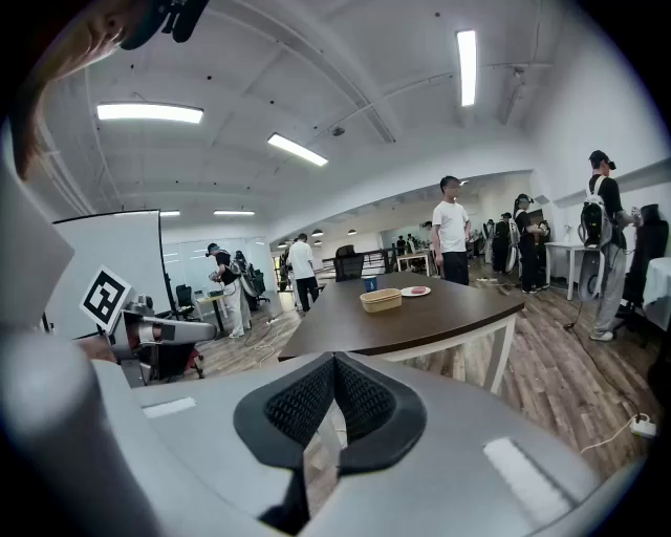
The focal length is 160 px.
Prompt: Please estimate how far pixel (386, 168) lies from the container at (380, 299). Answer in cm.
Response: 365.4 cm

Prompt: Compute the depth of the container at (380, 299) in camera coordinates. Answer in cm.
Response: 63.2 cm

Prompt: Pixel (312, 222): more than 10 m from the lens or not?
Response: no

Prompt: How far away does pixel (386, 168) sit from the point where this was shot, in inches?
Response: 125.1 in

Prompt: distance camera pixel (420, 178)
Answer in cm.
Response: 287.3 cm

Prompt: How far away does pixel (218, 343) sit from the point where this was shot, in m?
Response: 2.278 m

